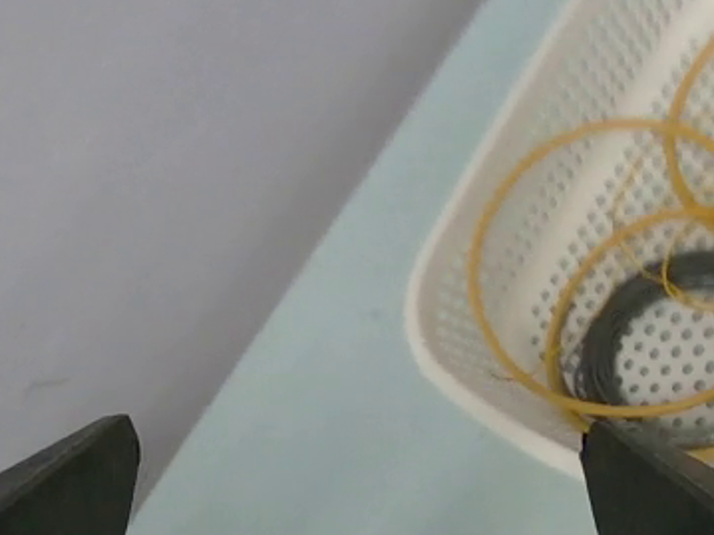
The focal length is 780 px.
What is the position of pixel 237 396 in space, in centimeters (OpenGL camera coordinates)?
(-10.2, -11.1, -66.0)

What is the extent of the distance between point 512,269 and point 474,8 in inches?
12.45

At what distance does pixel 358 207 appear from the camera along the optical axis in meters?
0.661

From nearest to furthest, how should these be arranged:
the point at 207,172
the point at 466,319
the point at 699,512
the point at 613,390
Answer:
the point at 699,512 < the point at 613,390 < the point at 466,319 < the point at 207,172

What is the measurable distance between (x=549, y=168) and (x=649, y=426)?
0.577 ft

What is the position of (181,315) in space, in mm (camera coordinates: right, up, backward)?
(-154, -43, -684)

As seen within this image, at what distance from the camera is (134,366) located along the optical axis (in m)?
0.678

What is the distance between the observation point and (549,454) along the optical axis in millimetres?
366

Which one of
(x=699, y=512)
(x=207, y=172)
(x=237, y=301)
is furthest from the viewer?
(x=237, y=301)

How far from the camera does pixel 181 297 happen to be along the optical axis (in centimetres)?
67.6

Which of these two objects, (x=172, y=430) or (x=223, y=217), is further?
(x=172, y=430)

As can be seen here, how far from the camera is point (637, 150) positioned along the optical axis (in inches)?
19.88

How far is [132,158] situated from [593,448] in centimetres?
52.2

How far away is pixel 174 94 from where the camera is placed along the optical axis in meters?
0.602

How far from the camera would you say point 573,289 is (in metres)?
0.486

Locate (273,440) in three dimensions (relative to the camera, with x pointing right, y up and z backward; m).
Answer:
(-0.067, -0.138, -0.612)

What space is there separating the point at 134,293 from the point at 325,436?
205mm

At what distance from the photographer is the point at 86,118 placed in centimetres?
57.3

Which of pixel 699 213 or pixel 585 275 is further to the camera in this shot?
pixel 585 275

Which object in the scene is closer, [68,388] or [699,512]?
[699,512]

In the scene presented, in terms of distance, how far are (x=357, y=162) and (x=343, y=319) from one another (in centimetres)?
17.0

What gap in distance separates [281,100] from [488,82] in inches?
6.59

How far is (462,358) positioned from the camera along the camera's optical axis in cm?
45.7
